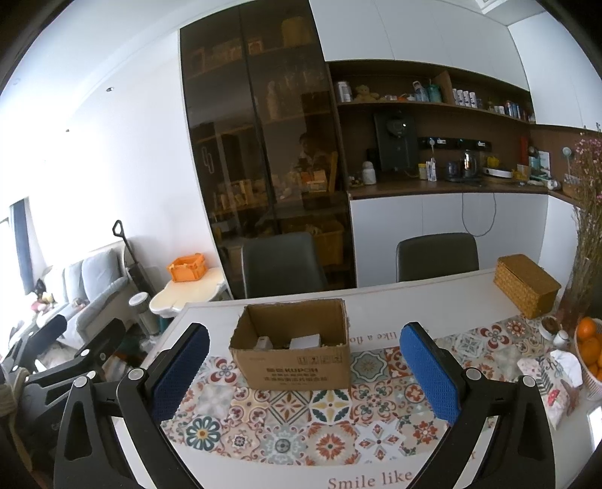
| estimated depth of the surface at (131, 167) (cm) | 153.1 |
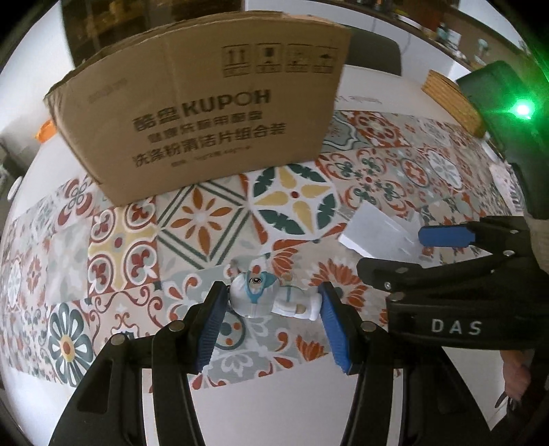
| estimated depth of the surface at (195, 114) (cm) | 12.8 |
